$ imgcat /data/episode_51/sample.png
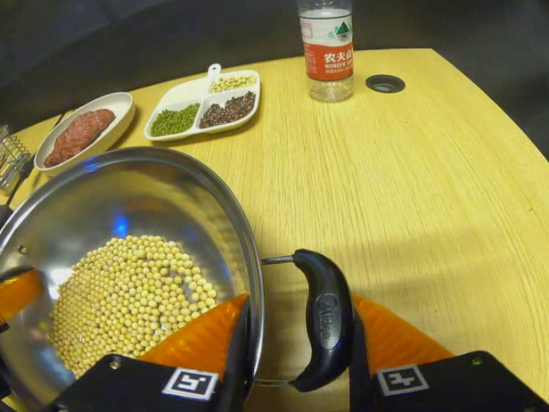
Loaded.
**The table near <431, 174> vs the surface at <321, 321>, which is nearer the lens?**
The surface at <321, 321> is closer.

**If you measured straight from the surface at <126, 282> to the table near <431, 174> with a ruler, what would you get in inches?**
11 inches or so.

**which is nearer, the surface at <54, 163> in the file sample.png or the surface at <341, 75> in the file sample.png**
The surface at <341, 75> in the file sample.png is in front.

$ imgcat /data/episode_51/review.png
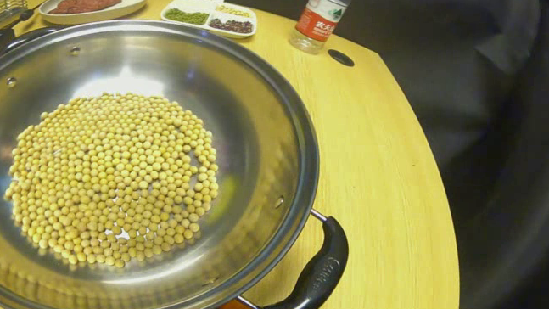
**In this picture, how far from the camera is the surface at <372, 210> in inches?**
That's 10 inches.

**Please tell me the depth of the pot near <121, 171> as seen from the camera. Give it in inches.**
Its depth is about 7 inches.

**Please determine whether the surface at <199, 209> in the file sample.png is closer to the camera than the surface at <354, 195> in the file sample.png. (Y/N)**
Y.

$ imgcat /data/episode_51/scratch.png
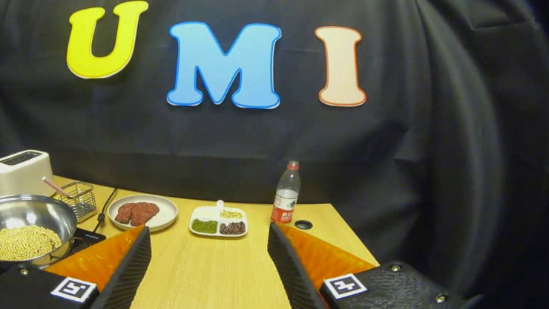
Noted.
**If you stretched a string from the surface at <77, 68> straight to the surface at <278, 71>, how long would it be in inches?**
Approximately 28 inches.

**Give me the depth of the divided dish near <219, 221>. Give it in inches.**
25 inches from the camera.

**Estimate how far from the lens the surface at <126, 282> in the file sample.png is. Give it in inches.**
About 8 inches.

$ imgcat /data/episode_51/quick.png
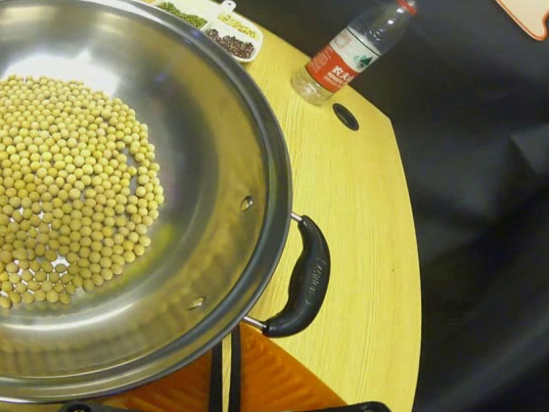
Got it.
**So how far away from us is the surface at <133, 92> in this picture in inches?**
Looks like 8 inches.

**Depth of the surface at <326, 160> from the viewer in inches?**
Roughly 14 inches.

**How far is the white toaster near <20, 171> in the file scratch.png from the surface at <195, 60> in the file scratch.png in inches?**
Roughly 26 inches.

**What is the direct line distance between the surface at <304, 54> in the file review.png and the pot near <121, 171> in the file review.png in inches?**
Roughly 15 inches.

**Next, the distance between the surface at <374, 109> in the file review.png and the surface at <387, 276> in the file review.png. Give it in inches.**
They're about 11 inches apart.

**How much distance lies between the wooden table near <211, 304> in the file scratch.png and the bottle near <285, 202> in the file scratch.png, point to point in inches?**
It's about 14 inches.

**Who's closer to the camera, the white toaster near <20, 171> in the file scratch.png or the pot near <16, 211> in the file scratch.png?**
The pot.

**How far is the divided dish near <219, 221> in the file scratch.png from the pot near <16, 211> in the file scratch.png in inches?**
About 21 inches, straight-line.

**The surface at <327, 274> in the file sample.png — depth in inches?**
5 inches from the camera.

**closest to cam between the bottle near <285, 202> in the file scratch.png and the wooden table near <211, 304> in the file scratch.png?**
The nearer one is the wooden table.

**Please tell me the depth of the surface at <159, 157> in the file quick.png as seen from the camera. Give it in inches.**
It's roughly 8 inches from the lens.

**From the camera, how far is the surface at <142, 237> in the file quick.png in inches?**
Roughly 7 inches from the viewpoint.

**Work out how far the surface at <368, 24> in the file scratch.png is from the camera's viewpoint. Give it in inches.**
28 inches.

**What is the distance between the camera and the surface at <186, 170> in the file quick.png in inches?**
8 inches or so.

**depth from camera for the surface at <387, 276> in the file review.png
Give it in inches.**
About 9 inches from the camera.

